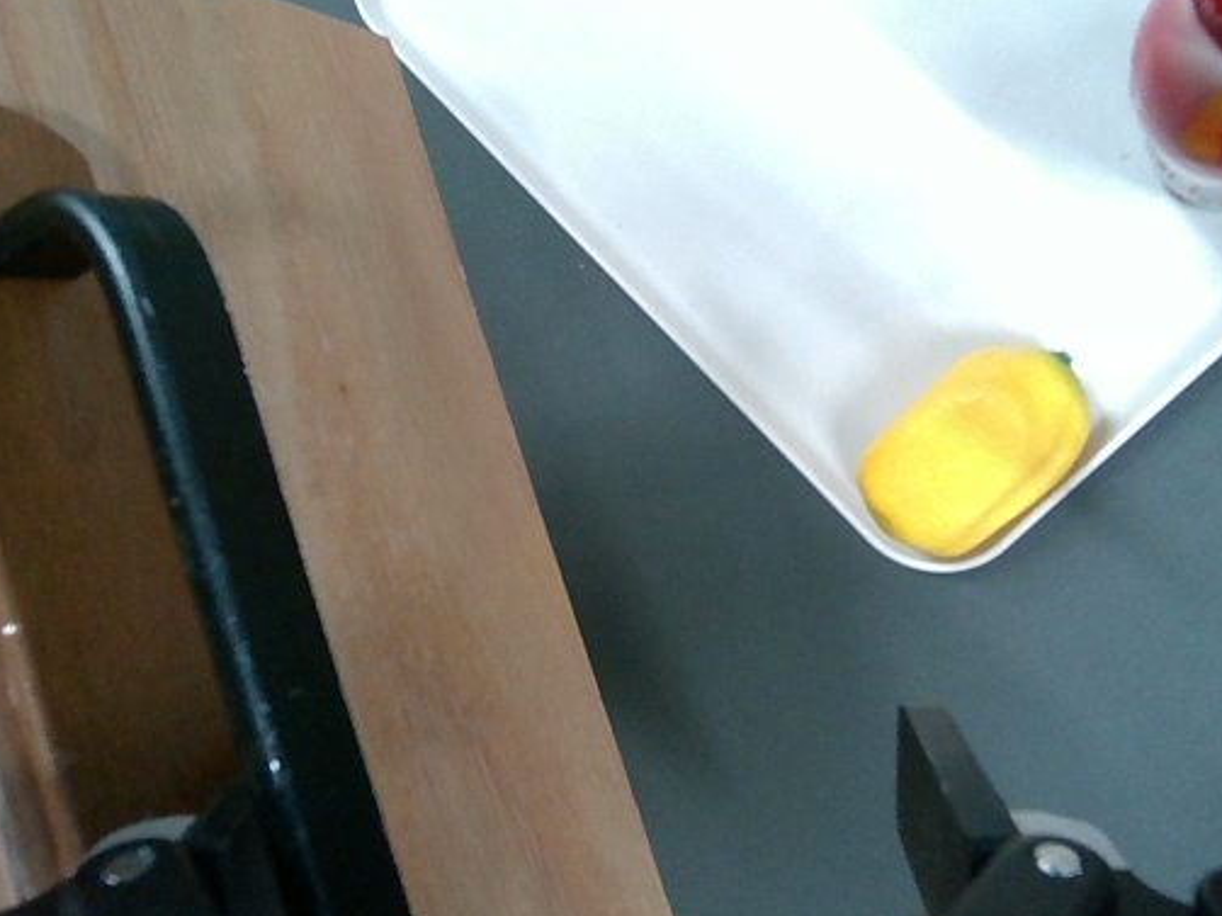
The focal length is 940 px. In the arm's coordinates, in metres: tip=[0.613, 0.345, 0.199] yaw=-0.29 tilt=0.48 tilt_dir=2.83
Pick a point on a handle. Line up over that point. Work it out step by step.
Handle: at (200, 475)
Going straight down, the gripper lands at: (892, 500)
Error right in the picture ≈ -0.024 m
Error up in the picture ≈ 0.050 m
Picture right, in the arm's axes = (cos(yaw), sin(yaw)) = (cos(-0.29), sin(-0.29)) = (0.958, -0.286)
Picture up, in the arm's axes = (-sin(yaw), cos(yaw)) = (0.286, 0.958)
Move = error right * picture right + error up * picture up = -0.024 * (0.958, -0.286) + 0.050 * (0.286, 0.958) = (-0.009, 0.055) m
Target = tip + move = (0.613, 0.345) + (-0.009, 0.055) = (0.604, 0.400) m
Length of the move = sqrt((-0.009)^2 + 0.055^2) = 0.056 m
Already lined up (within 0.02 m)? 0.056 >= 0.02, so no
